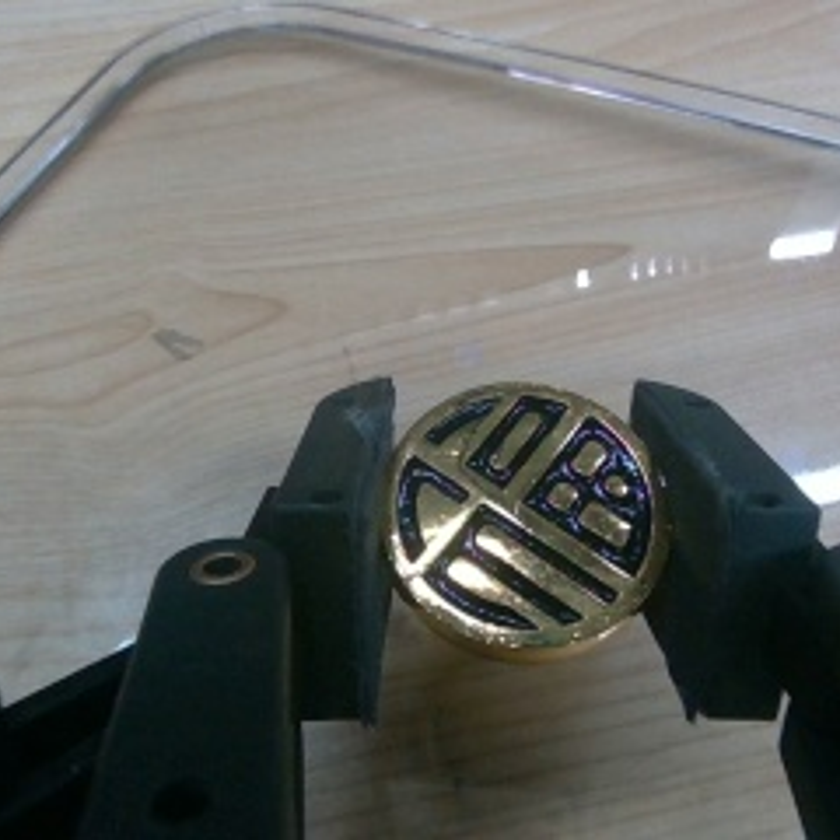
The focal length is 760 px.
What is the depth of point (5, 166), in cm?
16.9
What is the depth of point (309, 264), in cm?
15.6
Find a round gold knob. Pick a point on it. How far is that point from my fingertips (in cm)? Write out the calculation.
Where the fingertips would meet: pixel (506, 471), depth ≈ 11.4 cm
Round gold knob: pixel (526, 533), depth ≈ 7.7 cm
Ahead = object depth − fingertip depth = 7.7 − 11.4 = -3.7 cm
Right of the fingertips ≈ -0.1 cm
Down from the fingertips ≈ 0.4 cm
Total distance = √(ahead² + right² + down²) = √((-3.7)² + (-0.1)² + 0.4²) = 3.7 cm
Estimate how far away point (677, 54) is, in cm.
20.0
